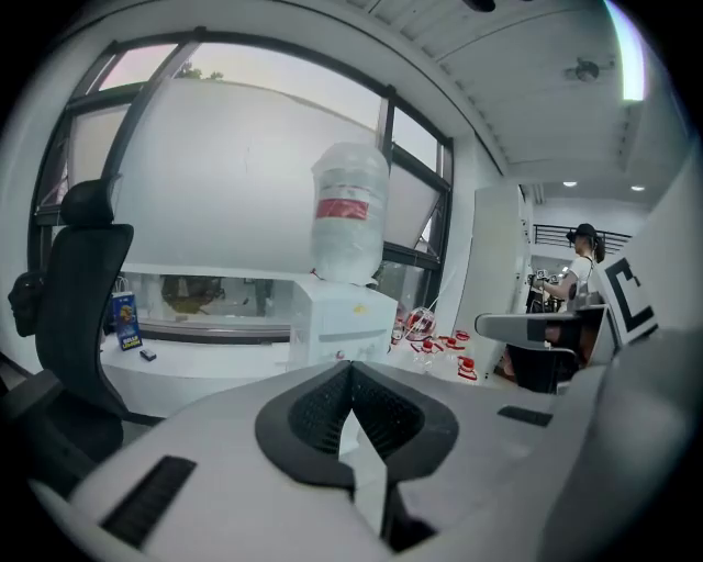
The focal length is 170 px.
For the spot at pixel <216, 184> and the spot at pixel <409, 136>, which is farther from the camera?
the spot at pixel <409, 136>
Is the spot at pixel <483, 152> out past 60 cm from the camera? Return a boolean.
true
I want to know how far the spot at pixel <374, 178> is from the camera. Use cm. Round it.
45 cm
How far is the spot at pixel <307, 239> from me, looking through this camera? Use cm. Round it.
98 cm
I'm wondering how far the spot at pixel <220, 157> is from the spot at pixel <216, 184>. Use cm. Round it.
16 cm
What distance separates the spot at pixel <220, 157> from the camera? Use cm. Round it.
63 cm
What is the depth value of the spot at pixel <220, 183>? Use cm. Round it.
67 cm
